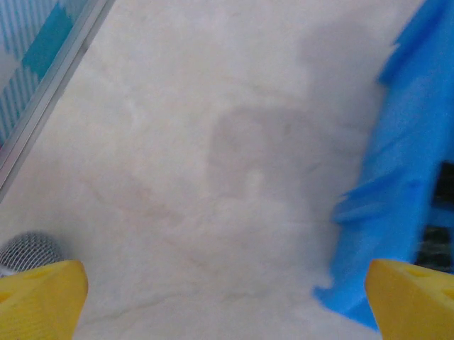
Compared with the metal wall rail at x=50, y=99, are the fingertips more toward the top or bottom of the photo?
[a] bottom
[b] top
[a]

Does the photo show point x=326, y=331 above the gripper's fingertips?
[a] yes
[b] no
[b]

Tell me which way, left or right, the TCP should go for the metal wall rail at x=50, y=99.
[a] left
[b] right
[a]

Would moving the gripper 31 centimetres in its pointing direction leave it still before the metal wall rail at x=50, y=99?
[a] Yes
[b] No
[b]

